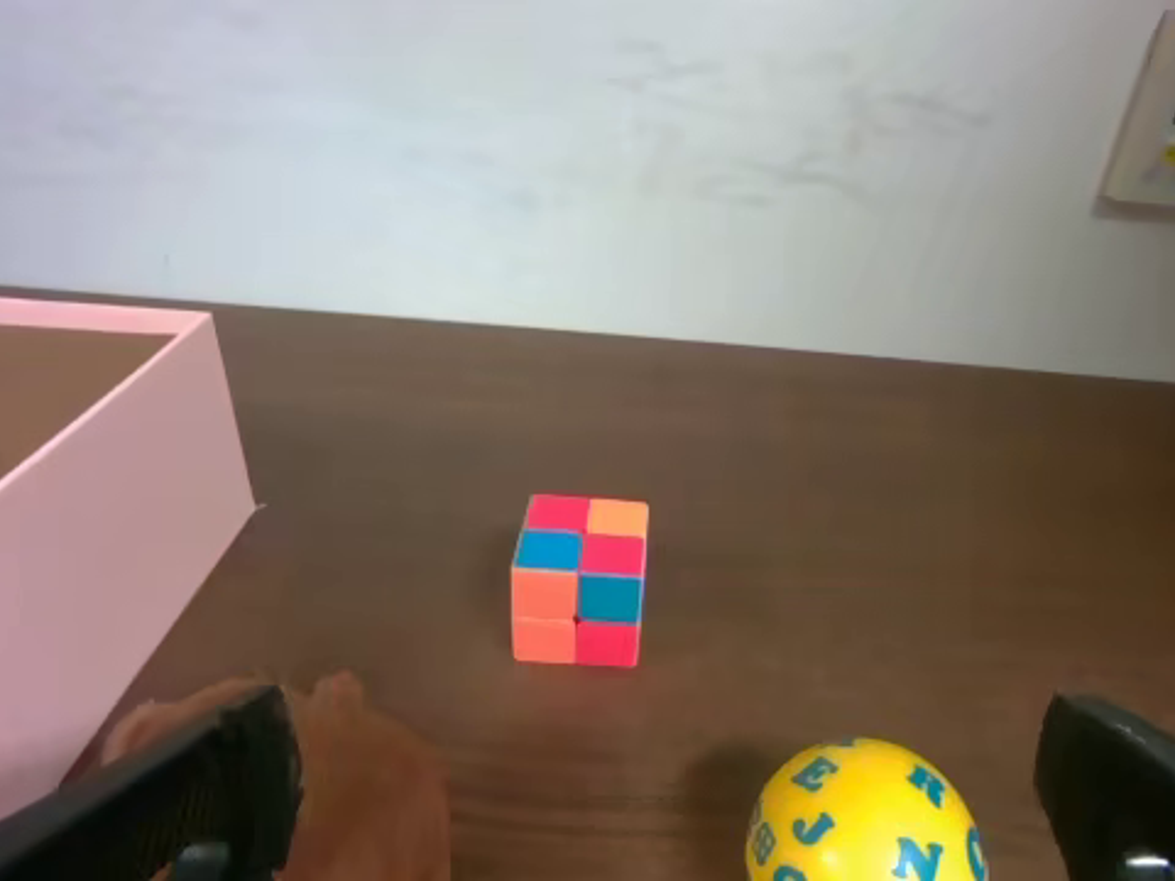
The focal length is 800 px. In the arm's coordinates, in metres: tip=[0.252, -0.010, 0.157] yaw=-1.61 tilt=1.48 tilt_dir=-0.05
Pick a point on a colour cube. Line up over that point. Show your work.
Colour cube: at (578, 566)
Spot straight below the gripper: below the picture
Gap right in the picture ≈ -0.028 m
Gap up in the picture ≈ 0.176 m
Picture right, in the arm's axes = (cos(yaw), sin(yaw)) = (cos(-1.61), sin(-1.61)) = (-0.039, -0.999)
Picture up, in the arm's axes = (-sin(yaw), cos(yaw)) = (0.999, -0.039)
Move = gap right × picture right + gap up × picture up = -0.028 × (-0.039, -0.999) + 0.176 × (0.999, -0.039) = (0.177, 0.021) m
Goal = tip + move = (0.252, -0.010) + (0.177, 0.021) = (0.429, 0.011) m
Length of the move = √(0.177² + 0.021²) = 0.178 m
Lined up before moving (within 0.02 m)? 0.178 ≥ 0.02, so no
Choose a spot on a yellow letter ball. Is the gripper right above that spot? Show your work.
Yellow letter ball: at (862, 818)
Spot straight below the gripper: below the picture
Gap right in the picture ≈ 0.058 m
Gap up in the picture ≈ 0.065 m
Picture right, in the arm's axes = (cos(yaw), sin(yaw)) = (cos(-1.61), sin(-1.61)) = (-0.039, -0.999)
Picture up, in the arm's axes = (-sin(yaw), cos(yaw)) = (0.999, -0.039)
Move = gap right × picture right + gap up × picture up = 0.058 × (-0.039, -0.999) + 0.065 × (0.999, -0.039) = (0.063, -0.060) m
Goal = tip + move = (0.252, -0.010) + (0.063, -0.060) = (0.315, -0.070) m
Length of the move = √(0.063² + (-0.060)²) = 0.087 m
Lined up (within 0.02 m)? 0.087 ≥ 0.02, so no
